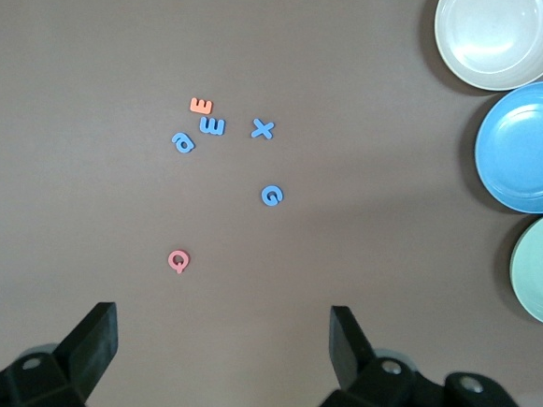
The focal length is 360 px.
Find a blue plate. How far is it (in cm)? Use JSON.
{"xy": [508, 149], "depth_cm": 55.4}
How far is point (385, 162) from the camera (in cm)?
57.0
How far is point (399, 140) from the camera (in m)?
0.565
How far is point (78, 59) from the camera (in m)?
0.564
